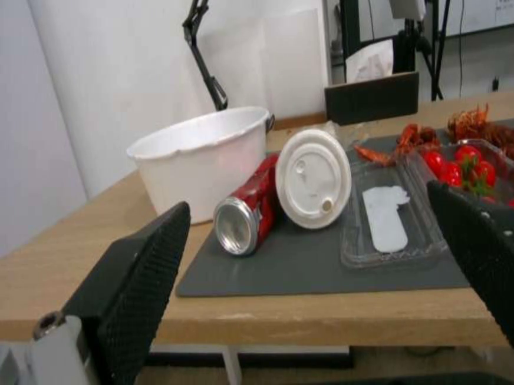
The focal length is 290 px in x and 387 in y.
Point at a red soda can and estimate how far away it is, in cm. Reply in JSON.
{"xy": [244, 218], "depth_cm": 31.7}
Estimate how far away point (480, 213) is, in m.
0.091
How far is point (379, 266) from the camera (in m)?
0.276
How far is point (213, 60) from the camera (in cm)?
87.4
